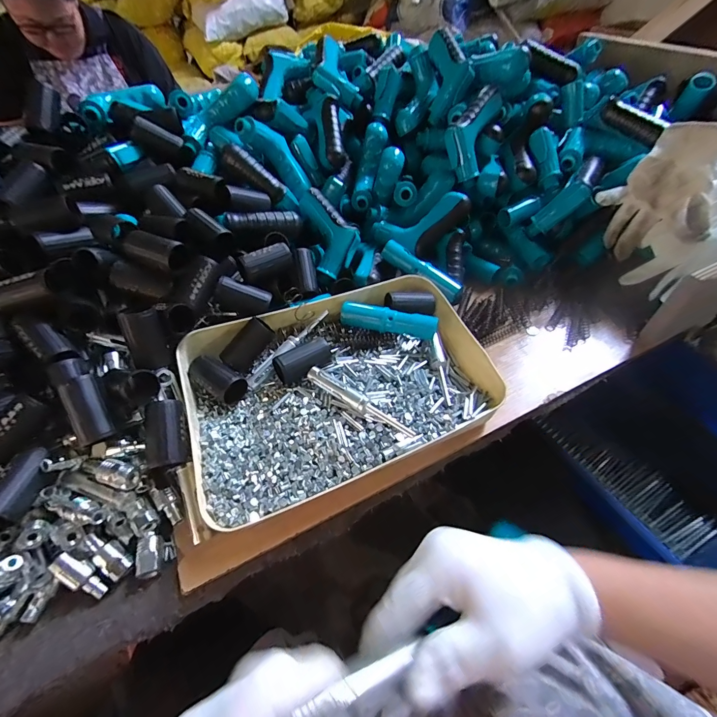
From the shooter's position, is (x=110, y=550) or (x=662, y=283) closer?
(x=110, y=550)

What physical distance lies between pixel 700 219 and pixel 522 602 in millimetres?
494

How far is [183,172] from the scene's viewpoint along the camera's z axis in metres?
0.461

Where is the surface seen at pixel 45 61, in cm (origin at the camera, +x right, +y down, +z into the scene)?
(-90.4, -85.7, 101.6)

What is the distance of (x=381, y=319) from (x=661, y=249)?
14.77 inches

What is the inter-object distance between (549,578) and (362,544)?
72.1cm

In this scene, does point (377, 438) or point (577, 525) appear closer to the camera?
point (377, 438)

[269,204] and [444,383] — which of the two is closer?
[444,383]

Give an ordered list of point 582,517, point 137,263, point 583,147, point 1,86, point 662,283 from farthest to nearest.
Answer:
point 1,86 > point 582,517 > point 583,147 > point 662,283 > point 137,263

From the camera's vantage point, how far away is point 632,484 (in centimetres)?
60.1

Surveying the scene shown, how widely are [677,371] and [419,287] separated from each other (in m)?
0.501

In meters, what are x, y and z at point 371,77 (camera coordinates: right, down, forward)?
(0.022, -0.467, 0.585)

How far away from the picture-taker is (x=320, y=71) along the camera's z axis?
1.858 ft

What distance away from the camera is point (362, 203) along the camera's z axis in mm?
549

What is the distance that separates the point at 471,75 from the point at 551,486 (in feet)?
2.239

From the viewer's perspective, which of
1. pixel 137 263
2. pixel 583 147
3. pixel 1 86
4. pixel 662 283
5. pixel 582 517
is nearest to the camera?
pixel 137 263

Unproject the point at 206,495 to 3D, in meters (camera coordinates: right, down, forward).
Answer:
(-0.140, 0.126, 0.323)

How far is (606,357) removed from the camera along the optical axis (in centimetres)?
45.0

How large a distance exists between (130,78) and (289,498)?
1.457 m

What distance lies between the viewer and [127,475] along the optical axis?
328 mm

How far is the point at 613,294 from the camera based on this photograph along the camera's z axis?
0.487 metres

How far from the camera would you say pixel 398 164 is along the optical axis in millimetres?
530

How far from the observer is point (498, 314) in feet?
1.619
